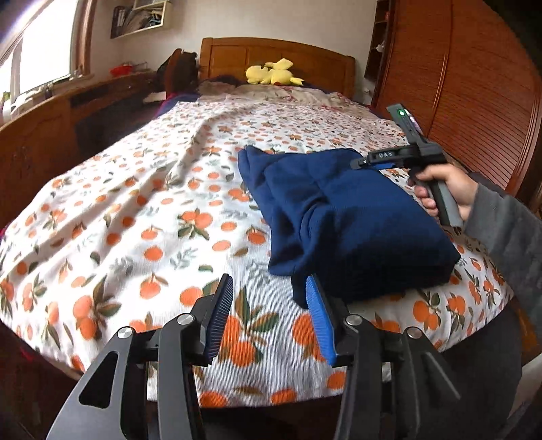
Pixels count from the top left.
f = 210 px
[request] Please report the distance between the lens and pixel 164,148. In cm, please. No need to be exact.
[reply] 44 centimetres
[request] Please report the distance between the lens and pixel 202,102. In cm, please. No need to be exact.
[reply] 96 centimetres
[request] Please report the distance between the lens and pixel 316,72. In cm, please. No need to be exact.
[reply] 153 centimetres
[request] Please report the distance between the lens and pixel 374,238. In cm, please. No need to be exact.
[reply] 16 centimetres
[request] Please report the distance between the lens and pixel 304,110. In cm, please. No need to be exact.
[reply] 95 centimetres
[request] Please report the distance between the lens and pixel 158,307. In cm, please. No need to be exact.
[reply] 15 centimetres
